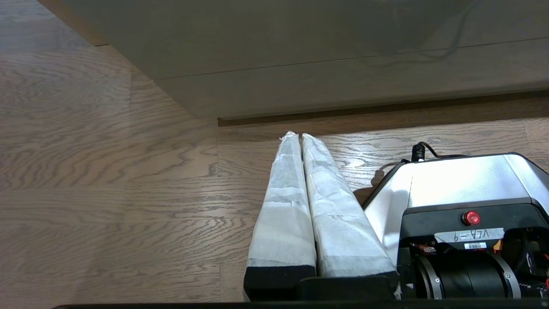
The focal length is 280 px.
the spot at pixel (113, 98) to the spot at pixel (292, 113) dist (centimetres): 62.1
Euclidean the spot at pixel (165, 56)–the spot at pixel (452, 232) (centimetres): 64.4
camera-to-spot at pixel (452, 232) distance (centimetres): 56.0
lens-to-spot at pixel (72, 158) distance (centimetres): 92.9
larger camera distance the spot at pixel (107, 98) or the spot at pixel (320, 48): spot at pixel (107, 98)
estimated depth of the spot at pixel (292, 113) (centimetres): 89.2
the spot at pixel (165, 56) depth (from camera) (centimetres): 48.8
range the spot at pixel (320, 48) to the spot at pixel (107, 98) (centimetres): 81.3
